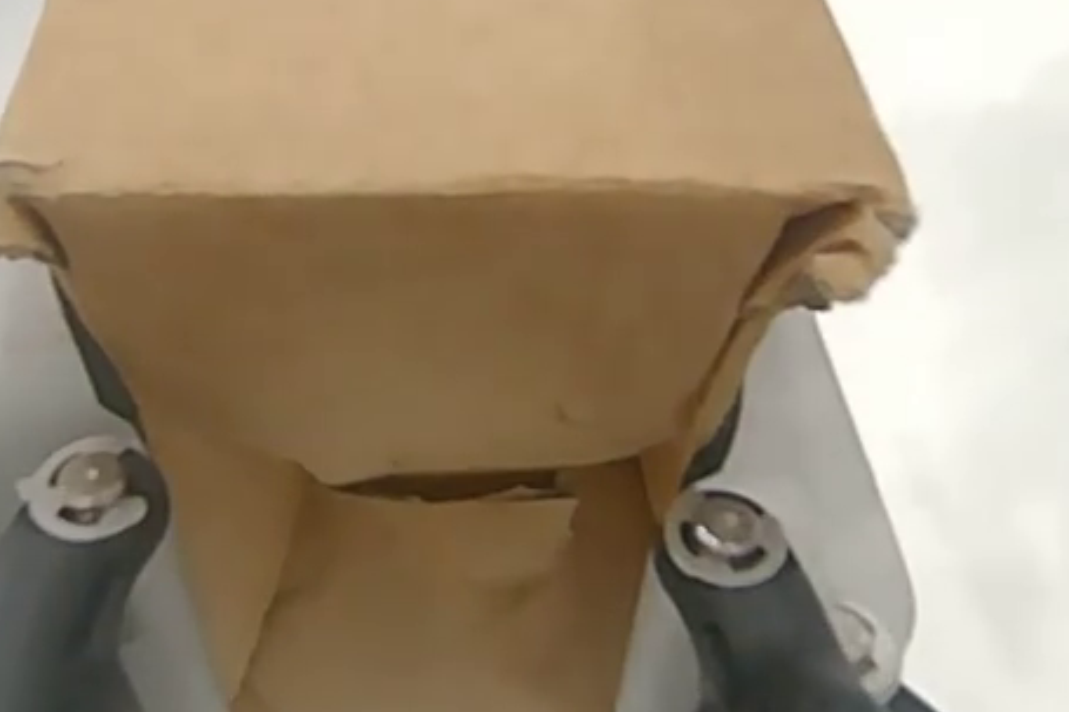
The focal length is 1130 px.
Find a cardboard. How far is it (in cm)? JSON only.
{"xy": [435, 118], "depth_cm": 7.9}
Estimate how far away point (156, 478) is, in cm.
9.1
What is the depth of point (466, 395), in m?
0.10
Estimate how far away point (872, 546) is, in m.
0.09
